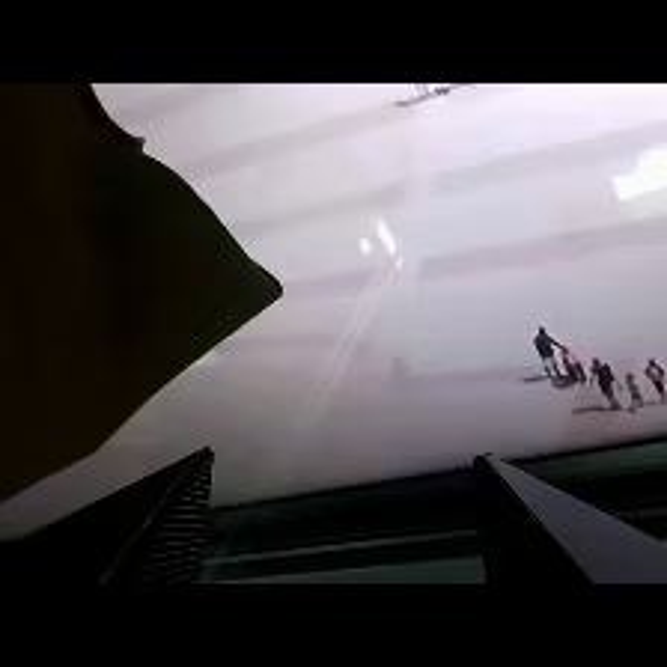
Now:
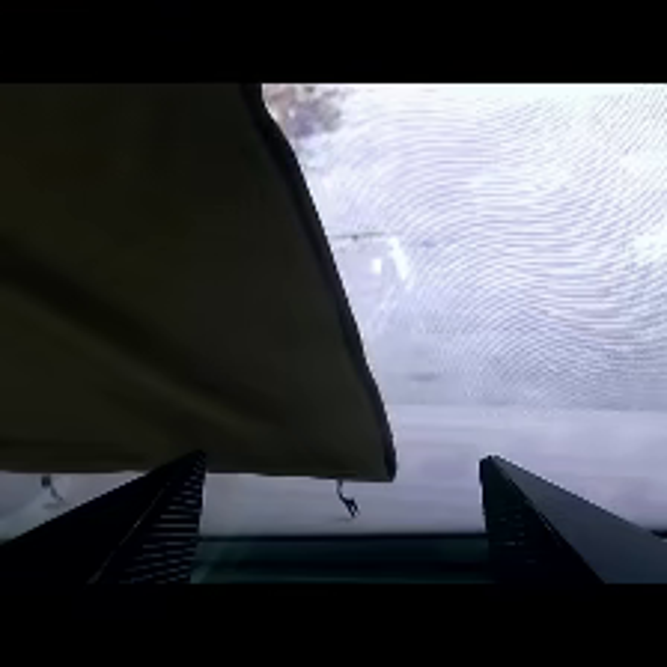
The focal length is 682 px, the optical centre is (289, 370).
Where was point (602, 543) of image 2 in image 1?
on the gripper
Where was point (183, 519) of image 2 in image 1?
on the gripper
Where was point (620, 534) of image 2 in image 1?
on the gripper
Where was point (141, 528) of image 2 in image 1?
on the gripper
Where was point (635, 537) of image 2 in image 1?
on the gripper
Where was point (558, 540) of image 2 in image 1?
on the gripper
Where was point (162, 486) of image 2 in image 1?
on the gripper
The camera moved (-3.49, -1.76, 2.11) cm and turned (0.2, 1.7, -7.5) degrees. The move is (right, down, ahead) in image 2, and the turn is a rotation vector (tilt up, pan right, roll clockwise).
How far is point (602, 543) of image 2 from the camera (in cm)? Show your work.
Same point in image 1: it moves with the camera, so can't triangulate
Estimated depth: about 11.3 cm
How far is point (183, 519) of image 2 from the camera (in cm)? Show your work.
Same point in image 1: it moves with the camera, so can't triangulate
Estimated depth: about 15.2 cm
